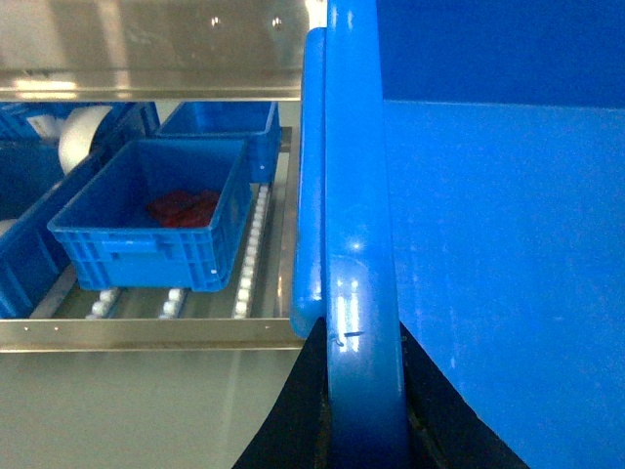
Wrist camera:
Q: Give a pixel on a blue box, and its distance along the optical axis in m.
A: column 157, row 209, 1.005 metres
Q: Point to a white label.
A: Not in frame.
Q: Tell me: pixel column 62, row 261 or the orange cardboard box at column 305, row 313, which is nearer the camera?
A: No orange cardboard box visible.
